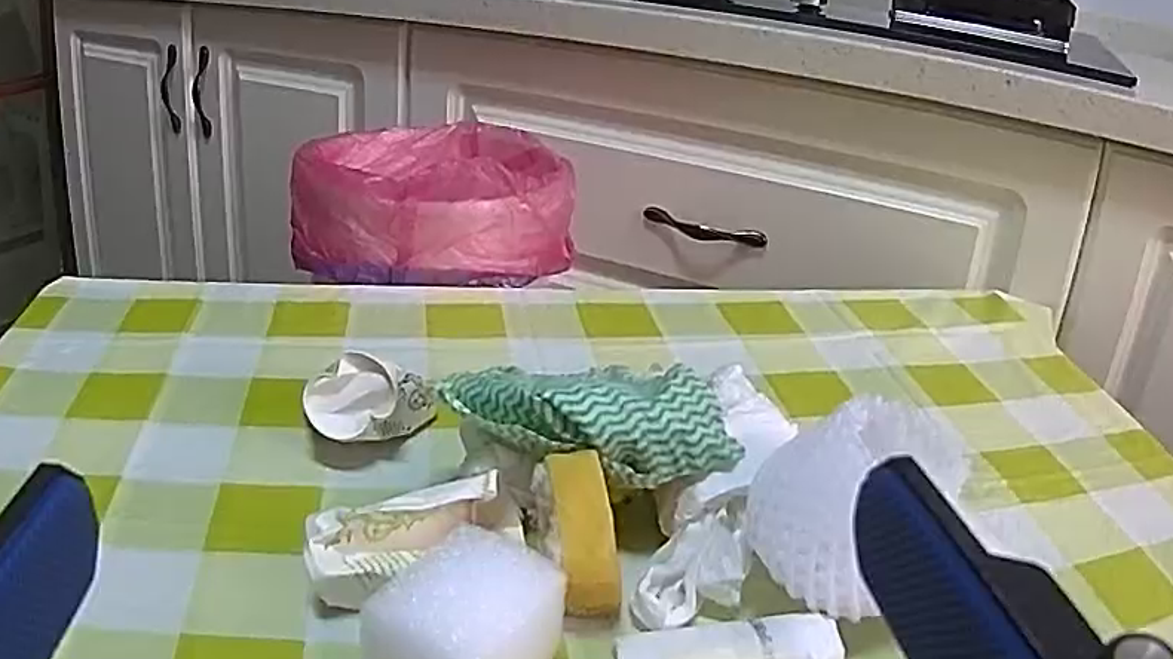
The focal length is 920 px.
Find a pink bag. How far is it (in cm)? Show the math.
Pixel: (431, 205)
Opposite edges: (289, 200), (574, 205)
Apparent span = √((574 - 289)² + (205 - 200)²) = 285 px
Physical span ≈ 23.4 cm
Distance = focal length × physical span / apparent span = 920 × 23.4 / 285 = 75.5 cm
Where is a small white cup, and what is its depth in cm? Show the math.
Pixel: (357, 398)
Opposite edges: (307, 380), (423, 428)
Apparent span = √((423 - 307)² + (428 - 380)²) = 126 px
Physical span ≈ 7.1 cm
Distance = focal length × physical span / apparent span = 920 × 7.1 / 126 = 51.8 cm
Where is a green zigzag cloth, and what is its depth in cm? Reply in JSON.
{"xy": [602, 413], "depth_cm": 40.2}
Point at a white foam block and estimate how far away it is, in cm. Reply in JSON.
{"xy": [461, 635], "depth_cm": 29.5}
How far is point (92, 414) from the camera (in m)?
0.513
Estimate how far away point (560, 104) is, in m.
0.935
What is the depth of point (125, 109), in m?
1.344
